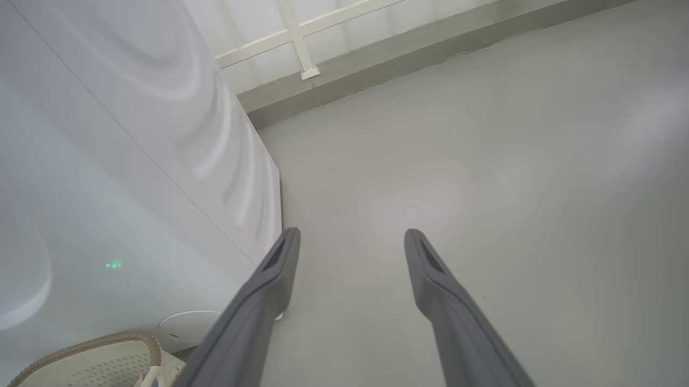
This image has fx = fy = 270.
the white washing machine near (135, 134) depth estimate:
24.9 centimetres
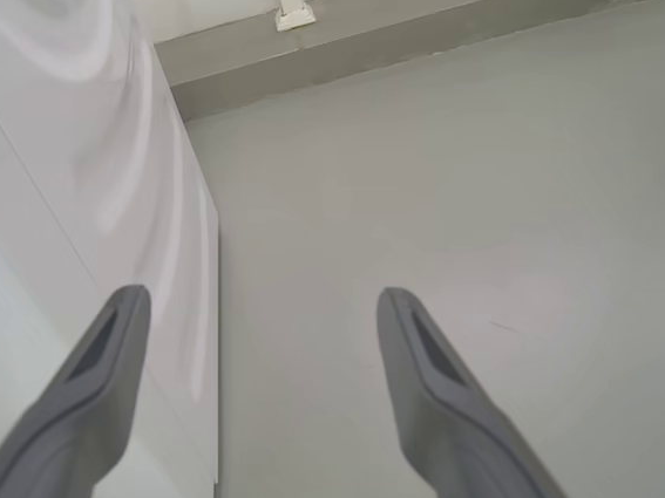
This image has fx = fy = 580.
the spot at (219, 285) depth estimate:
71.2 centimetres
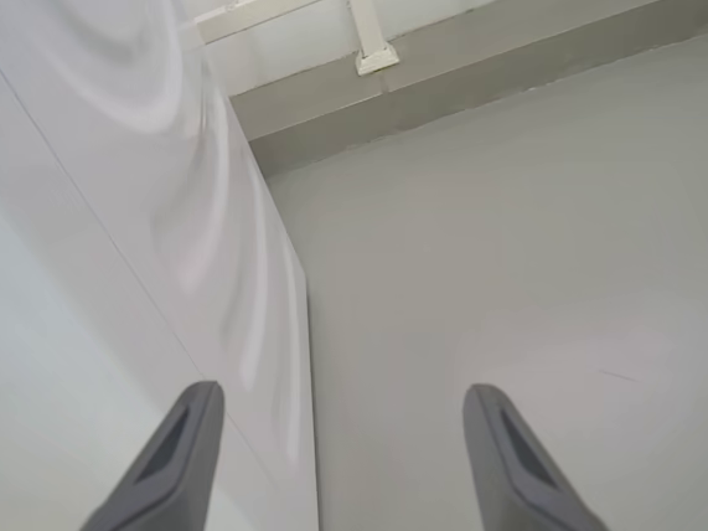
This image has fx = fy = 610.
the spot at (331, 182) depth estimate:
103.6 centimetres
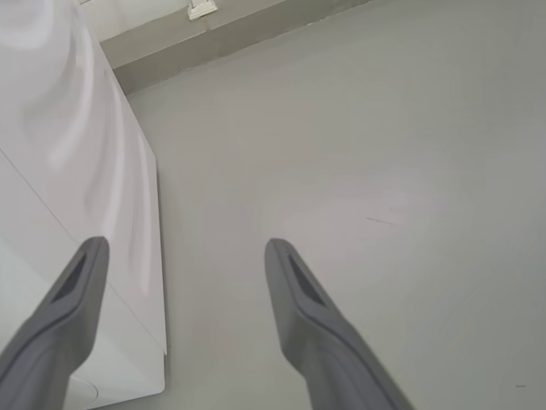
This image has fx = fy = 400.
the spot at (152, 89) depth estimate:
97.9 centimetres
